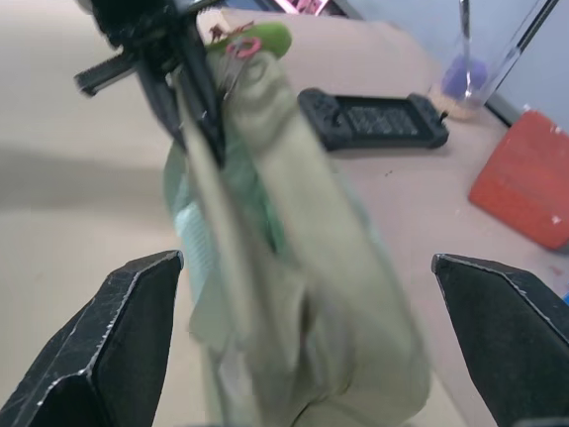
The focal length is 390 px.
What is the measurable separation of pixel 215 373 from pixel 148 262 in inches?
8.39

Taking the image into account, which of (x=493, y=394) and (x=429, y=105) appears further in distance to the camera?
(x=429, y=105)

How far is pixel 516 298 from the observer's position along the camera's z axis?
0.073 meters

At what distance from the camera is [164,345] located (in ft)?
0.277

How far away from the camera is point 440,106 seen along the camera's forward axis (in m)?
0.627

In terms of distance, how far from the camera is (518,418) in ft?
0.231

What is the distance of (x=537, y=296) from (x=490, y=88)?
0.640m

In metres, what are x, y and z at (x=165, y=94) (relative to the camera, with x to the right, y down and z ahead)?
(-0.068, -0.068, 0.226)

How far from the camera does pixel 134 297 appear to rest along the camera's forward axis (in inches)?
2.77

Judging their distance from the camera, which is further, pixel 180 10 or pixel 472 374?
pixel 180 10

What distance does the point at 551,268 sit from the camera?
43.1 cm

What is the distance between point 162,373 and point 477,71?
25.76 inches

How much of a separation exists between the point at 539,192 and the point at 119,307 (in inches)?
20.07

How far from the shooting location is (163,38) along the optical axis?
0.217m

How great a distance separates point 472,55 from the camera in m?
0.590

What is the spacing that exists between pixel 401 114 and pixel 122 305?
542 millimetres

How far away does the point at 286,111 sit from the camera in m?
0.209

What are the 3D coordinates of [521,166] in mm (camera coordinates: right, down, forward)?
(291, -57, 484)

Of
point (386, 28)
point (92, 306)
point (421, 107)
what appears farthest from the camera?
point (386, 28)

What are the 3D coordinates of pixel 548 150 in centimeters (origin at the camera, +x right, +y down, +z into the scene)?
(35.5, -8.5, 52.8)

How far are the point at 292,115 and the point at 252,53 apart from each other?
4.4 centimetres

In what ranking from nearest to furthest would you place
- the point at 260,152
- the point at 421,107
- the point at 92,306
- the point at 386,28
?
the point at 92,306 → the point at 260,152 → the point at 421,107 → the point at 386,28

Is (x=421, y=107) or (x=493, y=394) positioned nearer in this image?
(x=493, y=394)
